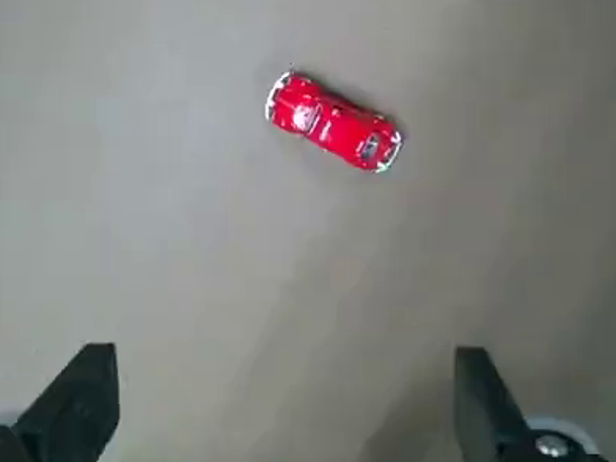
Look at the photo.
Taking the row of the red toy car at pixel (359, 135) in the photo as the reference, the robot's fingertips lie below it.
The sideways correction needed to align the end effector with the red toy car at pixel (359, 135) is 3.3 cm to the right.
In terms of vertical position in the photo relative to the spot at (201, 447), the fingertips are further up.
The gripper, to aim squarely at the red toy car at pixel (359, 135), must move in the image up.
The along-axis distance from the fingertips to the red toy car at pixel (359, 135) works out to 34.8 cm.
